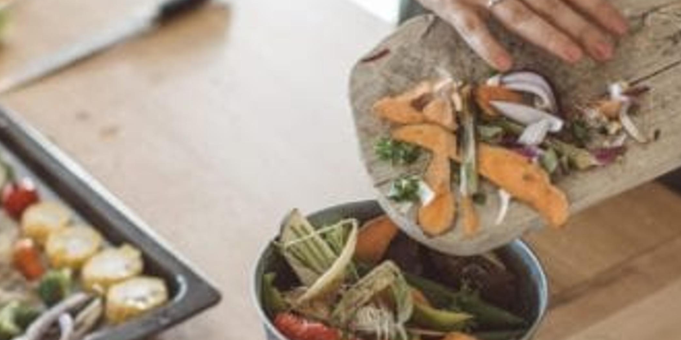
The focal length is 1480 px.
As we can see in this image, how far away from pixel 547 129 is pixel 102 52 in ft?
2.91

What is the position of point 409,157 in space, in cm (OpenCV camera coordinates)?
(6, -1, 125)

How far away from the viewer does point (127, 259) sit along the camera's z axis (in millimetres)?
1552

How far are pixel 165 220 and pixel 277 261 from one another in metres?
0.49

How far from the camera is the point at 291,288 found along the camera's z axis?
121 centimetres

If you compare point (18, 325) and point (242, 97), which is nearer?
point (18, 325)

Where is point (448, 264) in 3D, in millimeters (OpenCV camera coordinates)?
(91, 80, 1246)

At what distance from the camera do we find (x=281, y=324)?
113 cm

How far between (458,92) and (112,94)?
730 mm

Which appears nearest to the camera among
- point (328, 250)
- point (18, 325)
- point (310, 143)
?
point (328, 250)

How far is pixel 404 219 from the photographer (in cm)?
119

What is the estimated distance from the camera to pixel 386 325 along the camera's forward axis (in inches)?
44.5

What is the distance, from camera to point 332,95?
1.89 meters

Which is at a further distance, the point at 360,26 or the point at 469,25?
the point at 360,26

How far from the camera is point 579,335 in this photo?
58.2 inches

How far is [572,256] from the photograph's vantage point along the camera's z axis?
5.27ft

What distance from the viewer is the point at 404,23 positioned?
1.40m

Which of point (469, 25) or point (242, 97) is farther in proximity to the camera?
point (242, 97)

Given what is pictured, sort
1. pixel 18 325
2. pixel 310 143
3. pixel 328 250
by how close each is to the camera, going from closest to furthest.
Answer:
1. pixel 328 250
2. pixel 18 325
3. pixel 310 143

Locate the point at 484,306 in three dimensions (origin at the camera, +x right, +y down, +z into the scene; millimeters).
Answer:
(117, 111, 1199)

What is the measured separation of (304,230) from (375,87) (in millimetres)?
179

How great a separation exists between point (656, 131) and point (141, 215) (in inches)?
25.6

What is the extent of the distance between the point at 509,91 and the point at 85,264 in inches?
20.2
